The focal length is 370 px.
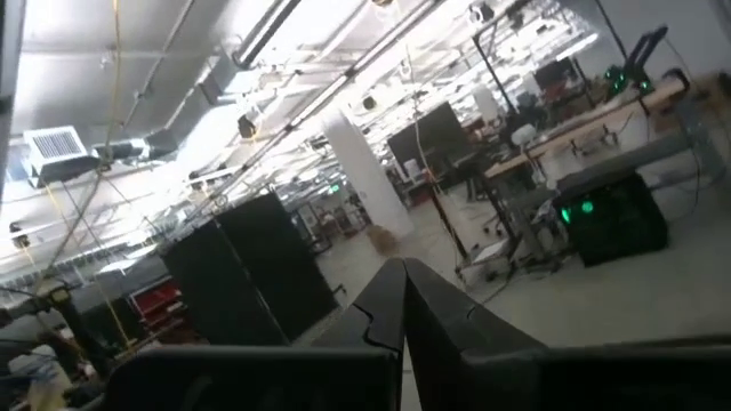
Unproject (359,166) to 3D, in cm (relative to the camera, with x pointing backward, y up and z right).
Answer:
(-430.4, 47.4, -7.5)

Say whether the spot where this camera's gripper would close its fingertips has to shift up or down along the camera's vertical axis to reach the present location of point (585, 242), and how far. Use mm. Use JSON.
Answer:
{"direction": "down", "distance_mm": 218}

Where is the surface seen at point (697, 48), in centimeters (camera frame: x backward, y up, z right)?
(-269.1, 116.1, 242.7)

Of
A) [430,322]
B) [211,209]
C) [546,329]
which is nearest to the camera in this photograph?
[430,322]

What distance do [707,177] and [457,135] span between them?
5.639 feet

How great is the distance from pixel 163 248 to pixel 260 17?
287.3cm

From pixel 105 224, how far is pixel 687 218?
537.5 cm

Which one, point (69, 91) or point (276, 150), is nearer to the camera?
point (69, 91)

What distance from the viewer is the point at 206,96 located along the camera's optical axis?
379.2 centimetres

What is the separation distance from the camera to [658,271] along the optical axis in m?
2.043

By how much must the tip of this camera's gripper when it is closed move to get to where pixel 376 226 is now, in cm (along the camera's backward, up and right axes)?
(-414.5, -20.5, 11.1)

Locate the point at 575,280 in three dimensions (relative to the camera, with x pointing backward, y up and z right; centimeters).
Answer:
(-243.4, -48.4, 138.3)

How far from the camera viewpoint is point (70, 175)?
3588 millimetres

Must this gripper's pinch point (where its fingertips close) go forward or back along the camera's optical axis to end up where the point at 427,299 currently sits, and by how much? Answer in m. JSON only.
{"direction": "back", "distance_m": 0.032}

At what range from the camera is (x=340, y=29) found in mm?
3724

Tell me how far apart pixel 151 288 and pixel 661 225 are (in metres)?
4.765

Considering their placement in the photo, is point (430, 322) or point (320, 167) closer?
point (430, 322)

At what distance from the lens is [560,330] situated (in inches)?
79.02

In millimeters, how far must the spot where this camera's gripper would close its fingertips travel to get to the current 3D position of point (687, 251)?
2679

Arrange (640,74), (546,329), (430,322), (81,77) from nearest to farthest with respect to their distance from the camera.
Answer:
(430,322) < (546,329) < (640,74) < (81,77)

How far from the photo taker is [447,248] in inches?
147.93

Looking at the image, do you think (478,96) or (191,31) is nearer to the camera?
(191,31)

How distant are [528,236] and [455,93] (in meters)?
1.688

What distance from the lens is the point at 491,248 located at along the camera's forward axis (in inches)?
123.30

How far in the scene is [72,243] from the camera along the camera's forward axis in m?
3.997

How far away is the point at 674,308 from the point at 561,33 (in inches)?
97.80

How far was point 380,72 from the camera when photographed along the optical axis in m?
4.018
